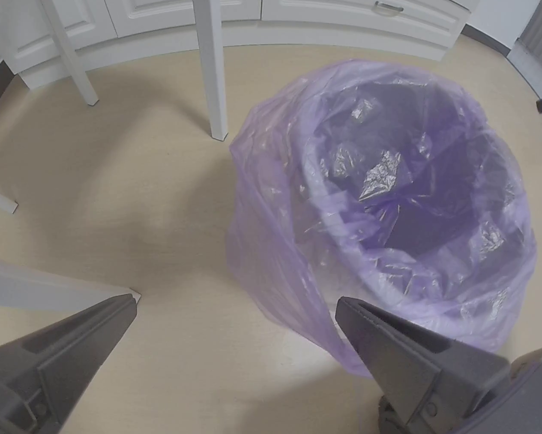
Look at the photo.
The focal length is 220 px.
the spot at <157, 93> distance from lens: 0.436 meters.
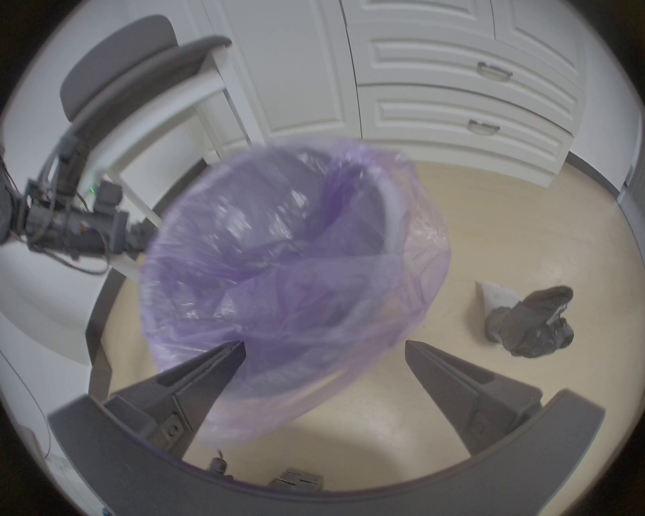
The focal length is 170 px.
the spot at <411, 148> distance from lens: 0.498 meters.
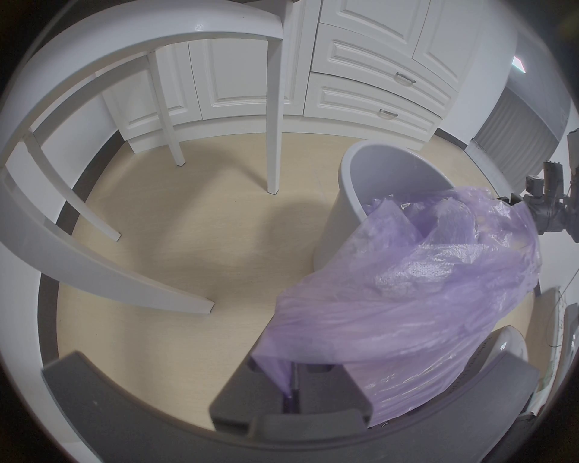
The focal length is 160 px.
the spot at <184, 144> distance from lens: 0.537 meters.
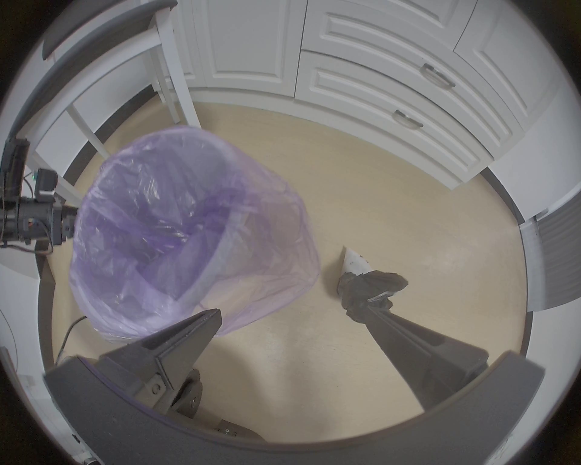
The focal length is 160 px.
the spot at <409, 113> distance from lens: 0.353 meters.
